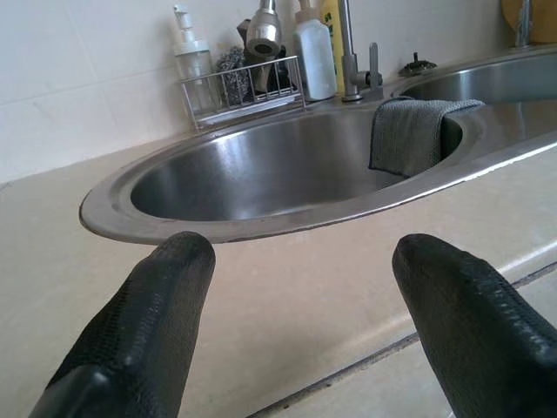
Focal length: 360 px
> Camera-to-spot at (x=13, y=72) range?
approx. 511 mm
> Measure how far the spot at (x=121, y=50) and the spot at (x=399, y=156) are from each other.
approx. 454 mm
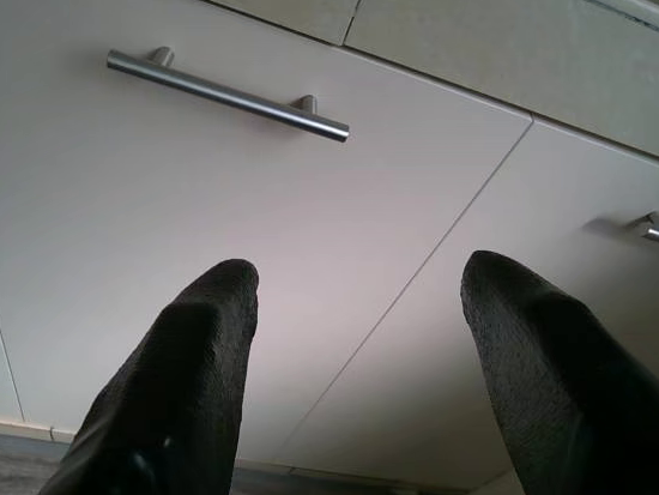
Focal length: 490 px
> Camera-to-spot at (x=333, y=28) range?
approx. 279 mm
> Measure how far the spot at (x=32, y=459) and the spot at (x=233, y=288) are from each other.
approx. 828 mm
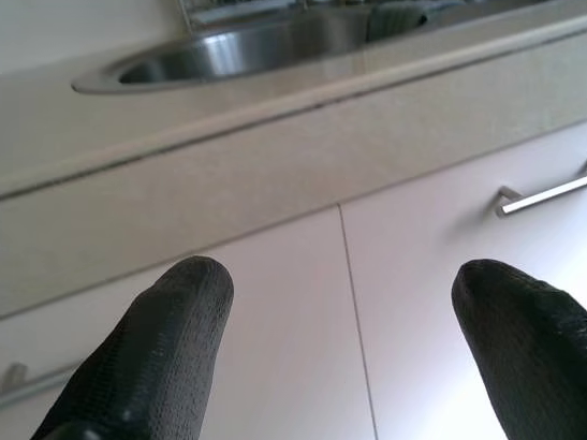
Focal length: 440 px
> Camera-to-spot at (x=372, y=420) range?
approx. 462 mm
> Measure how far the spot at (x=192, y=299) and the spot at (x=370, y=239) are from each other.
approx. 271 mm
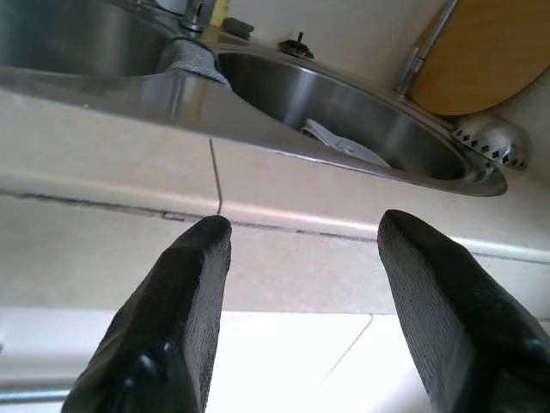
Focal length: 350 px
> Camera-to-spot at (x=292, y=294) range?
approx. 219 mm
> Measure how far the spot at (x=260, y=221) and the spot at (x=327, y=211) are from each other.
approx. 43 mm
